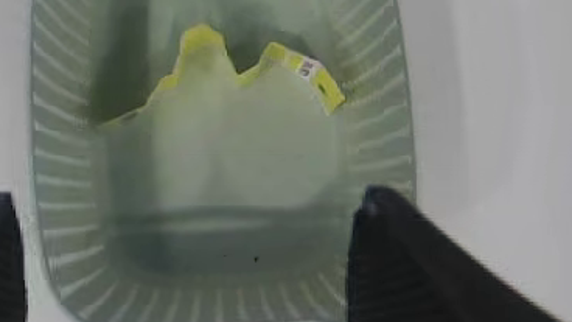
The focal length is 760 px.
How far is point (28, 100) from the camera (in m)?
0.308
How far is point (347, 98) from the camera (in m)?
0.374
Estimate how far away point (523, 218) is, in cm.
37.6
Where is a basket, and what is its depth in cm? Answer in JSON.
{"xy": [70, 97], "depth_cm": 35.7}
